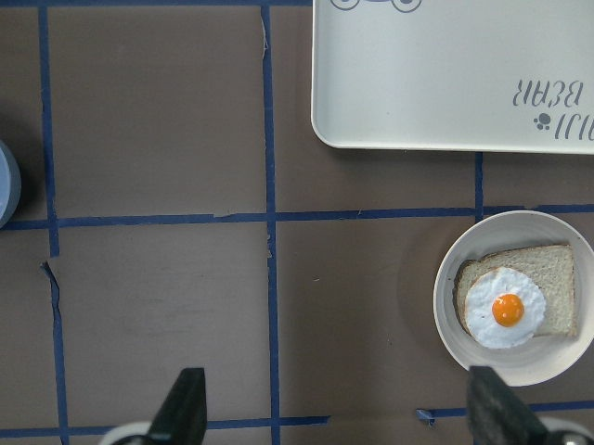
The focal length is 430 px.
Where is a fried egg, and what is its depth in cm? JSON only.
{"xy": [506, 305], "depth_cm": 47.0}
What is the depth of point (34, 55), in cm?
46.2
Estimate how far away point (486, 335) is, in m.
0.48
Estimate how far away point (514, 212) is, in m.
0.47
